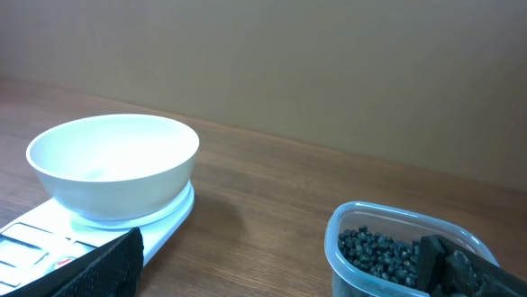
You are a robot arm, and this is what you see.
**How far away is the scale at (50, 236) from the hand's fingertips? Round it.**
0.32 metres

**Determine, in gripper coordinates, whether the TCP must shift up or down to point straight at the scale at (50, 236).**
down

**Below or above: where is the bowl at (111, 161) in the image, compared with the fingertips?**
above

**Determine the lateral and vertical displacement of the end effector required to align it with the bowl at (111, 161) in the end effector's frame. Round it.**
0.23 metres to the left, 0.11 metres down

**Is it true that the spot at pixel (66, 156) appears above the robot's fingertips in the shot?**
yes

